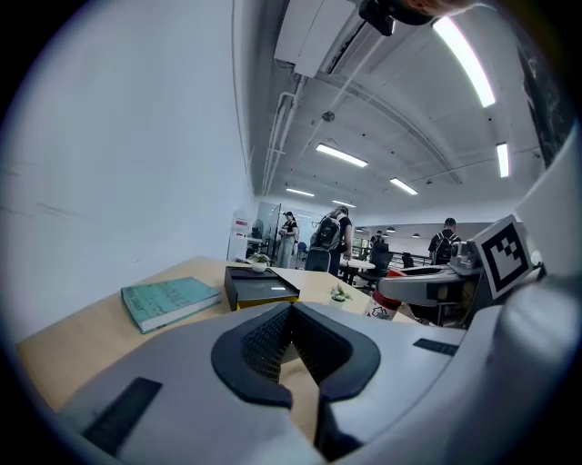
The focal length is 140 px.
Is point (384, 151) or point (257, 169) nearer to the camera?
point (384, 151)

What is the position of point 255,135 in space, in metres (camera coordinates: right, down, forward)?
(-0.789, -2.179, 2.650)

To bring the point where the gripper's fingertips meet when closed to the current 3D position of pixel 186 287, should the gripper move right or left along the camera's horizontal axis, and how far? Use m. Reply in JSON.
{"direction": "left", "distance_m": 0.342}

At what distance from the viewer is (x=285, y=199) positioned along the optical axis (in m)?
5.491

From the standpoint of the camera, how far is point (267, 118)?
2.428 m

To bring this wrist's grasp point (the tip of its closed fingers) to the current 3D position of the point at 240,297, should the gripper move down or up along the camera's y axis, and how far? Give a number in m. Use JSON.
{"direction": "down", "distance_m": 0.125}

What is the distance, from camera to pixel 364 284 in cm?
315.1

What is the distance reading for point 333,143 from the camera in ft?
10.750

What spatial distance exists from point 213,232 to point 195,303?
3.886 ft

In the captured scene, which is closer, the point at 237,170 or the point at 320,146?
the point at 237,170

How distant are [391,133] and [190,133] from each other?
385.4cm

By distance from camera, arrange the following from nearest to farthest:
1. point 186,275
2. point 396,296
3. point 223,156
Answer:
1. point 396,296
2. point 186,275
3. point 223,156

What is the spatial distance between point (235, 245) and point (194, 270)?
1828 millimetres

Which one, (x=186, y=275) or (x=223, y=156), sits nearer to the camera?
(x=186, y=275)

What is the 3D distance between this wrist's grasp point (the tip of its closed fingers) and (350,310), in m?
0.495

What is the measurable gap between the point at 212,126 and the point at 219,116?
0.149 meters

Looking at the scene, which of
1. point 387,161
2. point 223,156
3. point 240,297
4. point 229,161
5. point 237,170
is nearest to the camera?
point 240,297

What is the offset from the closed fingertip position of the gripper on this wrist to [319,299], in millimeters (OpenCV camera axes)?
(115, 236, 445)

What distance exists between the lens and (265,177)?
435.3cm

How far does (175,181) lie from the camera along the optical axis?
1.765ft

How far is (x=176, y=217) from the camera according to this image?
2.019 feet

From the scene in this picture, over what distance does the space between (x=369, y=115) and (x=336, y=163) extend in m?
2.044

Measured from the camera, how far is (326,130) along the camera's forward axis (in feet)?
9.366

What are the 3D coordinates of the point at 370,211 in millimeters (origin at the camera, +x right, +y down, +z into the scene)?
(3410, -934, 5396)

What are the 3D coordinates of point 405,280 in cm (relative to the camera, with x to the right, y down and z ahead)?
(13.3, 5.5, 12.8)

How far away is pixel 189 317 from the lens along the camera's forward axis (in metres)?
0.275

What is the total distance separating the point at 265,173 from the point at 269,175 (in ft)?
0.879
